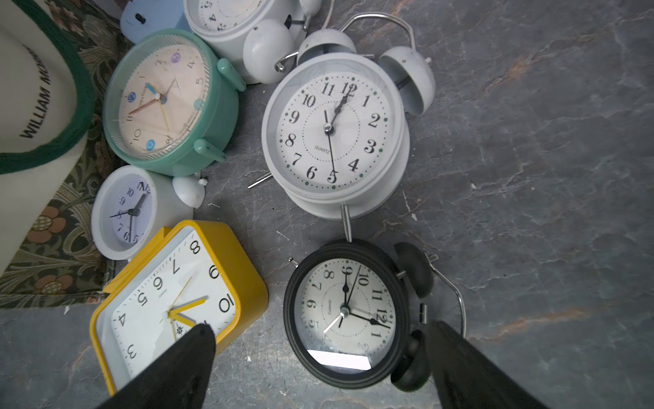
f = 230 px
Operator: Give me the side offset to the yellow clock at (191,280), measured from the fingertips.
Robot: Something like 0.114m left.
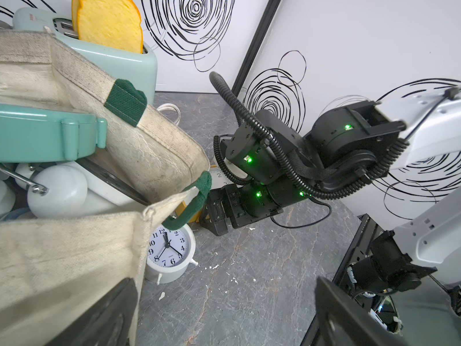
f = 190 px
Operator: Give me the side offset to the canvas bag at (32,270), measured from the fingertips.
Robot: Something like 0.100m left.
